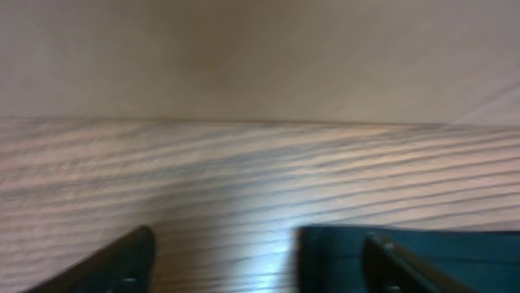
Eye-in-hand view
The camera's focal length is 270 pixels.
### Sideways, where's the black fabric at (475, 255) compared to the fingertips?
A. left: 12.7 centimetres
B. right: 12.7 centimetres
B

### Robot, how far forward along the tool axis is the black fabric from your fingertips?
A. 7.5 centimetres
B. 4.0 centimetres
B

